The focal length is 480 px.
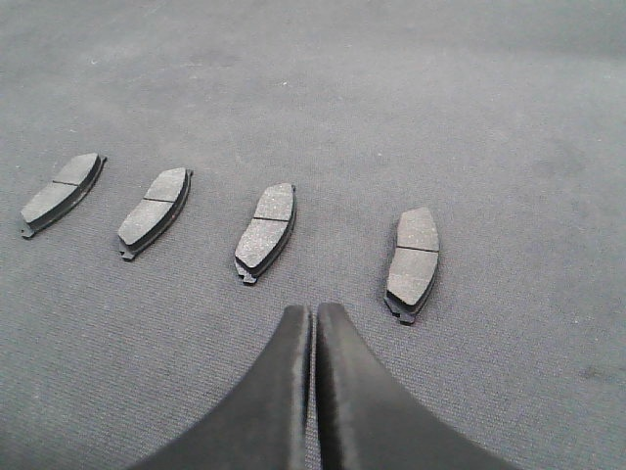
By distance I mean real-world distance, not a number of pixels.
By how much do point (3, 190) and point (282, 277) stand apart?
309 mm

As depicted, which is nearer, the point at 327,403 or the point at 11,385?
the point at 327,403

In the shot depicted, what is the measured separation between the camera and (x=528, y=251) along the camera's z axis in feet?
1.254

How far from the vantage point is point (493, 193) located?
430 mm

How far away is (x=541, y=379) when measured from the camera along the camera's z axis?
31.0 cm

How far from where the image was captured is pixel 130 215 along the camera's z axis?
1.403 ft

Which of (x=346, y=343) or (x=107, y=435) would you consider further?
(x=107, y=435)

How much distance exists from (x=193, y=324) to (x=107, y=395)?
0.071 meters

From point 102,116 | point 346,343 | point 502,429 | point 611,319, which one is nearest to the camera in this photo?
point 346,343

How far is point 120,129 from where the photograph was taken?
0.543 metres

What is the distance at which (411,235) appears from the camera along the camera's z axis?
15.18 inches

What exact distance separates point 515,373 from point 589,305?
81mm

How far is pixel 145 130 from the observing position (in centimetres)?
54.0

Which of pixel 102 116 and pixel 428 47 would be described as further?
pixel 428 47

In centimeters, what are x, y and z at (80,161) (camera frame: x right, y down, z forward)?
(-23.3, -5.9, 48.8)

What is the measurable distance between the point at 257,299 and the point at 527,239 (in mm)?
219

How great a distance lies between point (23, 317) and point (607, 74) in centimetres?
63.0

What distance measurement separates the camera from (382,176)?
45.7cm

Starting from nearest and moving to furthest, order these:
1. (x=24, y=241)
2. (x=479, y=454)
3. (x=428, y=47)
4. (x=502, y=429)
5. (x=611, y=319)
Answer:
(x=479, y=454), (x=502, y=429), (x=611, y=319), (x=24, y=241), (x=428, y=47)

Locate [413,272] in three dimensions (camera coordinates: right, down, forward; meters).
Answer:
(0.074, 0.039, 0.359)

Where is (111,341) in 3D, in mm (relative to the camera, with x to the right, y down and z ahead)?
(-148, 88, 355)

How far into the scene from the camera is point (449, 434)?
0.068 metres

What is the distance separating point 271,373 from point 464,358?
26.8 cm
